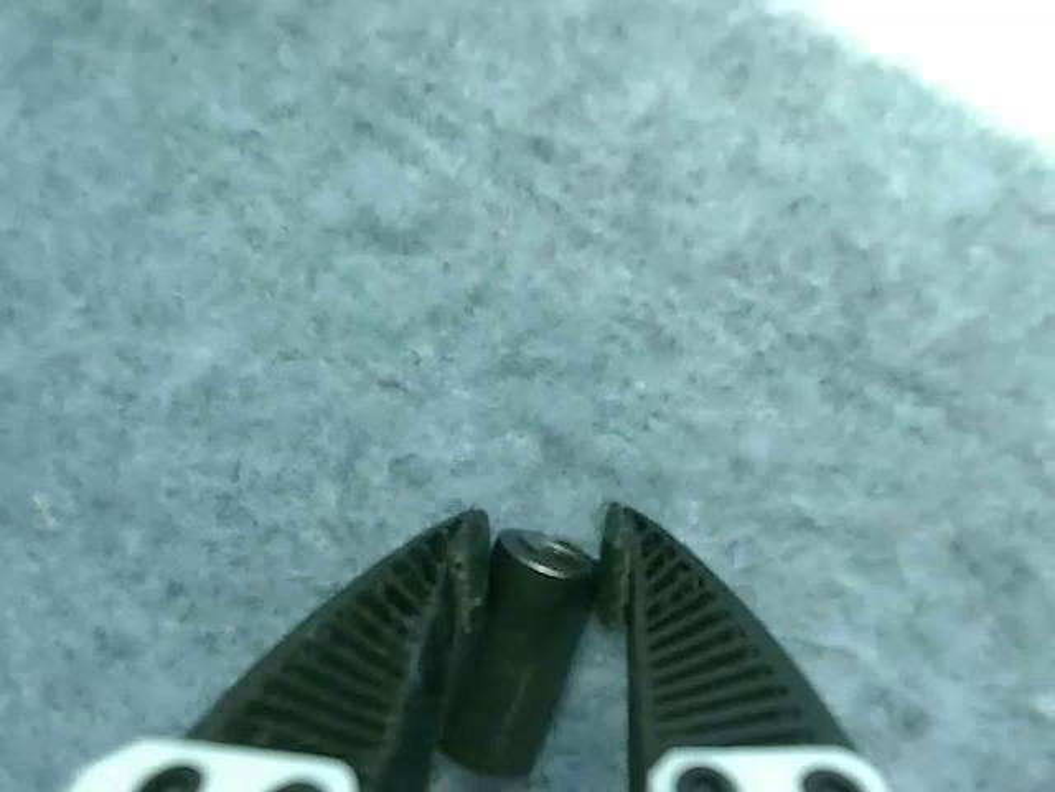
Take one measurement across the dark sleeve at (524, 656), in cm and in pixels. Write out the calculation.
True size ≈ 1.5 cm
Endpoints: (475, 643), (569, 669)
Apparent size = √((569 - 475)² + (669 - 643)²) = 98 px
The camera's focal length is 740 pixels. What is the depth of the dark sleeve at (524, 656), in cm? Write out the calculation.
Distance = focal length · true size / apparent size = 740 · 1.5 / 98 = 11.3 cm
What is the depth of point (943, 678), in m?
0.116
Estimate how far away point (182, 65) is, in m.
0.122
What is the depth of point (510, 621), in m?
0.113
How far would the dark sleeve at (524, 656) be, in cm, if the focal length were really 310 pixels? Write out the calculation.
Distance = focal length · true size / apparent size = 310 · 1.5 / 98 = 4.7 cm
